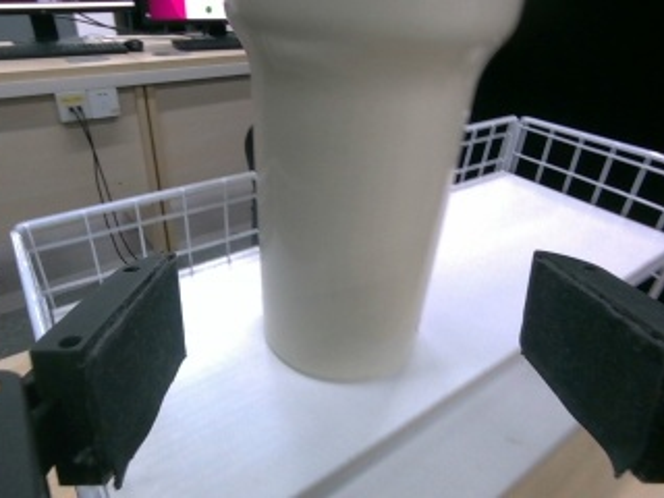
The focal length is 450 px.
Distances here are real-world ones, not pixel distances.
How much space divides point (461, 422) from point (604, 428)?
1.211 feet

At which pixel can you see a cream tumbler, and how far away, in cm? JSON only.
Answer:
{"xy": [357, 187], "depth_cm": 15.0}

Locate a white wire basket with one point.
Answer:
(598,156)

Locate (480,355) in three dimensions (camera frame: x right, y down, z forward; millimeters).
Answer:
(71, 52, 221)

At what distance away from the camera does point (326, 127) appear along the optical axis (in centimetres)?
14.1

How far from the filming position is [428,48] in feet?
0.413

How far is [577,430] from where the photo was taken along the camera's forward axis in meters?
0.423

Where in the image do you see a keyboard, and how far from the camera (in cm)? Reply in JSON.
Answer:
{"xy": [48, 46], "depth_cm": 141.7}

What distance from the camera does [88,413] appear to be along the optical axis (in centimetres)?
6.5

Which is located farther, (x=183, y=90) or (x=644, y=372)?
(x=183, y=90)

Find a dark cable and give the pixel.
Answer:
(104, 181)

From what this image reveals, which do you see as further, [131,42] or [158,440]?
[131,42]

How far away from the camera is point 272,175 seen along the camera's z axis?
16.2cm

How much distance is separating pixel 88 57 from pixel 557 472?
1.635m

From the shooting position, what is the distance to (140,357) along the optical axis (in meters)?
0.079

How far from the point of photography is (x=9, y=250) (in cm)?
174.5

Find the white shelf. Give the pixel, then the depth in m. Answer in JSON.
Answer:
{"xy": [536, 233], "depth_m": 0.332}

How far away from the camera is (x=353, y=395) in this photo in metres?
0.196

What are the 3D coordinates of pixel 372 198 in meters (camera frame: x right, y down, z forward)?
(0.013, -0.017, 0.153)

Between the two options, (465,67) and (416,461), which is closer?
(465,67)

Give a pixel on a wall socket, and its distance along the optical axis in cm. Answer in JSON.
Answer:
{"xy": [86, 100], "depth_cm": 130.8}

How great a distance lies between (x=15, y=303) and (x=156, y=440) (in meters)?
1.687
